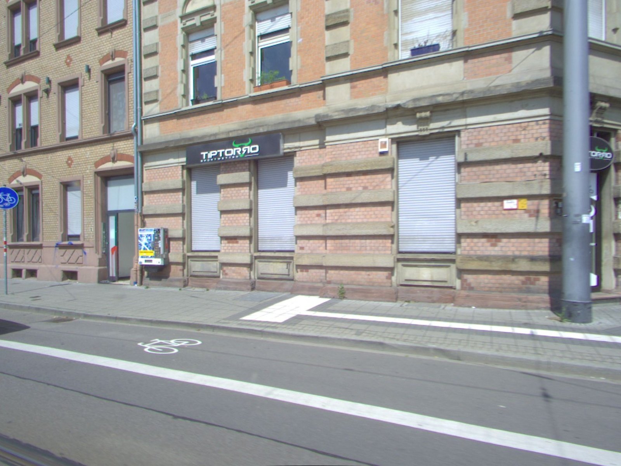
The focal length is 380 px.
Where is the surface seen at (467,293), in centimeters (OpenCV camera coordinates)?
(309, 115, 746)

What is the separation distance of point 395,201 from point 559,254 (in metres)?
3.18

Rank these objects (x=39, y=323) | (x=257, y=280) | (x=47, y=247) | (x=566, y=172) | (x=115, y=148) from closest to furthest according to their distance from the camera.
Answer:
(x=566, y=172), (x=39, y=323), (x=257, y=280), (x=115, y=148), (x=47, y=247)

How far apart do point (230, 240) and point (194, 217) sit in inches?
65.8

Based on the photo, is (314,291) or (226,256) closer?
(314,291)

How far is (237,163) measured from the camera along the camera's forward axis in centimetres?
1007

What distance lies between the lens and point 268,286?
9.68m

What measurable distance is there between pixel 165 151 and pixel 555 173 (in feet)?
32.0

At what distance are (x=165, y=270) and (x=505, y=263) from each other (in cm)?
891

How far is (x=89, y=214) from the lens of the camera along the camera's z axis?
41.5 ft

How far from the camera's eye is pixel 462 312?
705cm

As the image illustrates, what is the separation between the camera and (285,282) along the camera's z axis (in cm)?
955

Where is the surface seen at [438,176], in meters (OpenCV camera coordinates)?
(2.69, -1.15, 8.02)

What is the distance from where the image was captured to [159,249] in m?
10.9

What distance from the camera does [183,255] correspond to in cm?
1086

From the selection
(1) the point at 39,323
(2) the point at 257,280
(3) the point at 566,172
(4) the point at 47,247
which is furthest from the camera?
(4) the point at 47,247

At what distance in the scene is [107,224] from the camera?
1262 cm

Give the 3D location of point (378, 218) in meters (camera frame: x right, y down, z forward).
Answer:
(1.47, -0.31, 8.29)

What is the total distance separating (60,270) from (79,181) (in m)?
3.03

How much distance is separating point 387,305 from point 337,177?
2942mm

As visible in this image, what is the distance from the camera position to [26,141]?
14200 millimetres

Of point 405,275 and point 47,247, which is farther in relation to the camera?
point 47,247

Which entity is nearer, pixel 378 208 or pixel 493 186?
pixel 493 186
